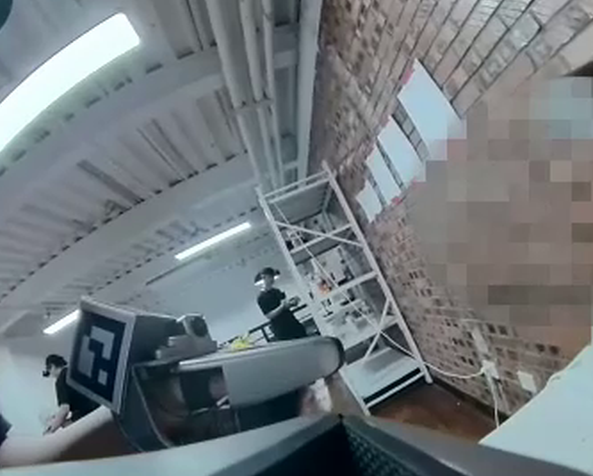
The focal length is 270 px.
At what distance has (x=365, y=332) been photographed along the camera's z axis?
1.901m

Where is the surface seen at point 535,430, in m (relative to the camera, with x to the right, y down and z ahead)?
(0.330, 0.265, 0.224)

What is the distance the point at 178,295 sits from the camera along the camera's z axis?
3.986 m

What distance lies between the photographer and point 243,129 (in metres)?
2.253

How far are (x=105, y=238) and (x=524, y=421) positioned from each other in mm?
3919

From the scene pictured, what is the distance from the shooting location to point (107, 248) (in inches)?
121.22

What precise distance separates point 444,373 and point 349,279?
119.1 centimetres

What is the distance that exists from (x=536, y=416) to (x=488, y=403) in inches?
45.33

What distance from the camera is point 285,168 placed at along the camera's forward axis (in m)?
3.303

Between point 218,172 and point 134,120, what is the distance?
139.2cm

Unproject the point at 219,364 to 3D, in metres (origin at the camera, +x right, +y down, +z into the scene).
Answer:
(-0.047, 0.072, 0.146)

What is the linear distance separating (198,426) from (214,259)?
4.078 m

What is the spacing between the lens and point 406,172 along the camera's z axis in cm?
112.7

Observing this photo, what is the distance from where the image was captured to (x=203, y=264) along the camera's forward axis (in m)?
4.044

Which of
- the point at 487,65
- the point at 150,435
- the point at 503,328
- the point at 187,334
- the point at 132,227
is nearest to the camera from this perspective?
the point at 150,435

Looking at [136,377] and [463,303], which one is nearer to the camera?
[136,377]

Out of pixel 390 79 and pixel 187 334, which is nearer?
pixel 187 334

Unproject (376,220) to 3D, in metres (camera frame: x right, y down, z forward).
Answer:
(0.509, -0.122, 1.676)

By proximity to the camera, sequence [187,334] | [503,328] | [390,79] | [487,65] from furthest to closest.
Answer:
1. [390,79]
2. [503,328]
3. [487,65]
4. [187,334]

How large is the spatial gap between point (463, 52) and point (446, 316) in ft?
3.867

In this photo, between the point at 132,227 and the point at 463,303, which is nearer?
the point at 463,303

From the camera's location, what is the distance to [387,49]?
2.950 ft

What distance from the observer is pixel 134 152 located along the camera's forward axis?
2391 millimetres
